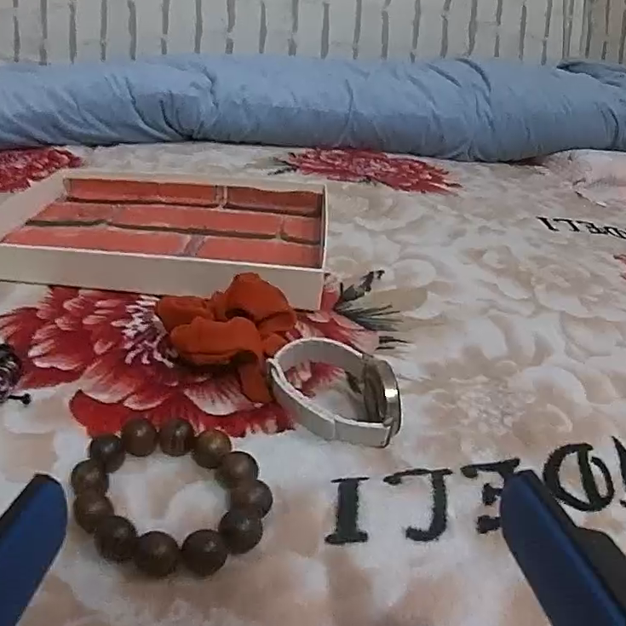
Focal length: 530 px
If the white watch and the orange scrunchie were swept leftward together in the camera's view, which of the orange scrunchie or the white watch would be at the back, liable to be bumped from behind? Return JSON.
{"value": "the white watch"}

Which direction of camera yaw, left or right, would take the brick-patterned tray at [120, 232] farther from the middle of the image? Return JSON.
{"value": "right"}

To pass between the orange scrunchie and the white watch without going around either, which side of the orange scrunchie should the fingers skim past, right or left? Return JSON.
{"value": "right"}

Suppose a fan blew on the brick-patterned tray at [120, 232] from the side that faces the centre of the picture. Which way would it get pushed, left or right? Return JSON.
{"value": "left"}

